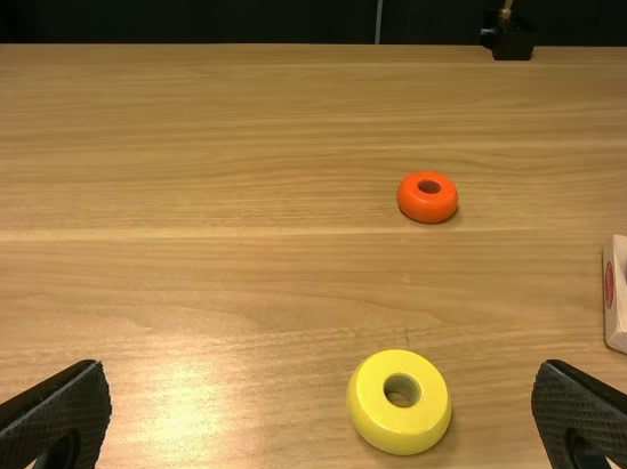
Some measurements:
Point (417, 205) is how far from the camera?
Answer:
312 mm
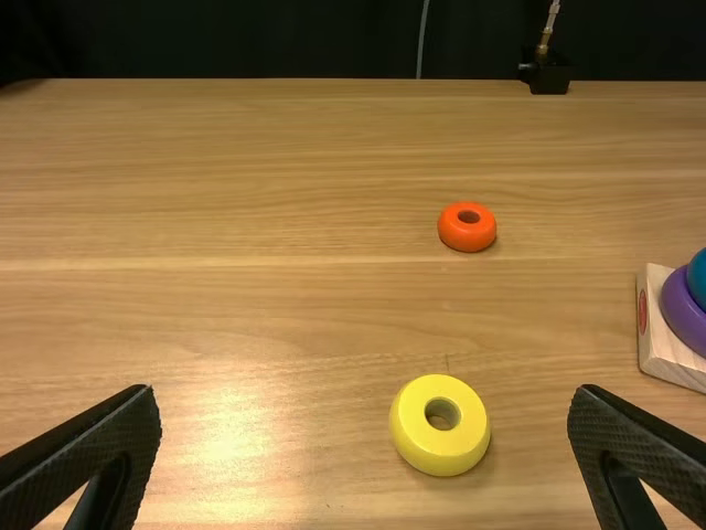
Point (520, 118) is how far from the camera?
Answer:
490 mm
